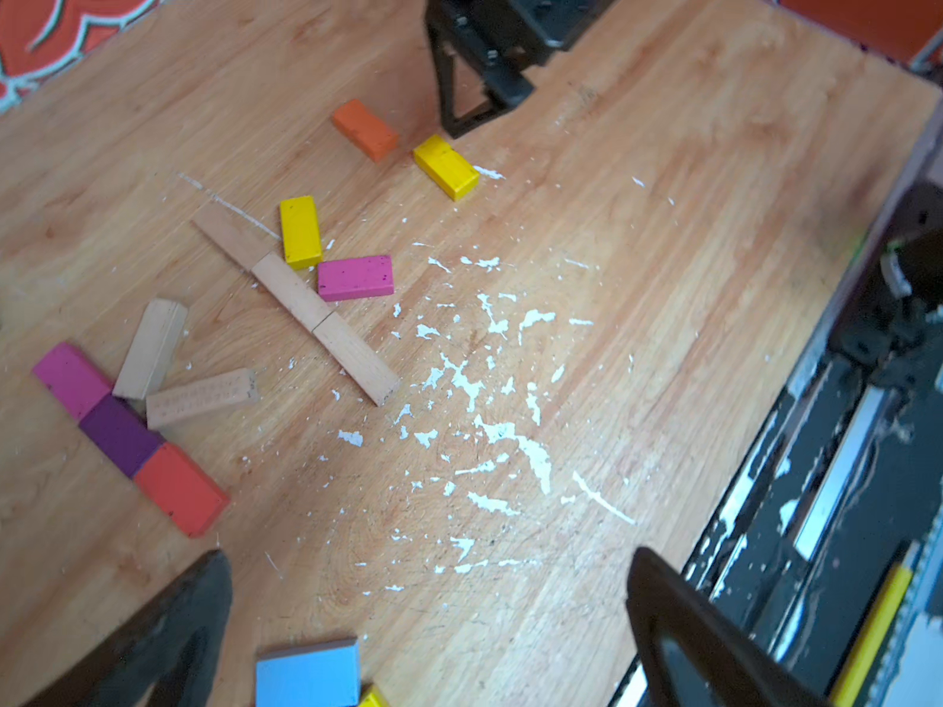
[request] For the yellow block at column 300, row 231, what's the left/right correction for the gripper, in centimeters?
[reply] Probably 11 cm to the left.
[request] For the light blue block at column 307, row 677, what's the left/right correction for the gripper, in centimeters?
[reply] Probably 7 cm to the left.
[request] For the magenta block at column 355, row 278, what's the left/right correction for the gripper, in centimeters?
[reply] Probably 6 cm to the left.
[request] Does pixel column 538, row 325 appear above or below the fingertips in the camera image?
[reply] In the camera image, pixel column 538, row 325 is above the fingertips.
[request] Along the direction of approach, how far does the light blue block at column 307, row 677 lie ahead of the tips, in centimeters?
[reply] That'd be 7 cm.
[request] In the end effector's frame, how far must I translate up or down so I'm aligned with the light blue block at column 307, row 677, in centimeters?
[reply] Move 19 cm down.
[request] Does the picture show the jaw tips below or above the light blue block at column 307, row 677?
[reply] In the picture, the jaw tips are above the light blue block at column 307, row 677.
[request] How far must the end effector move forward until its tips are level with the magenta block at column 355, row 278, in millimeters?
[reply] Roughly 250 mm ahead of the tips.
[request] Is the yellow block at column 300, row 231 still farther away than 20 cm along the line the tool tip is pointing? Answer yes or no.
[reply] yes
